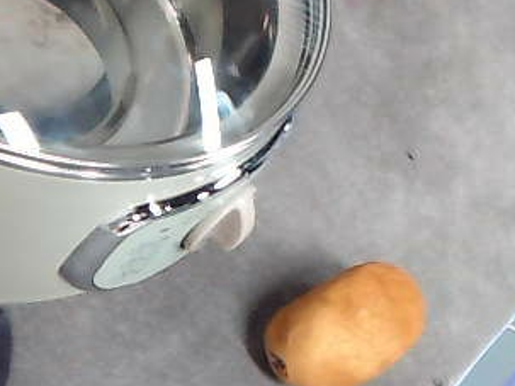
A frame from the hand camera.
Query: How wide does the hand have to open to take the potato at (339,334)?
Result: 2.2 in
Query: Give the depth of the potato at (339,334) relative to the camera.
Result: 15.5 in
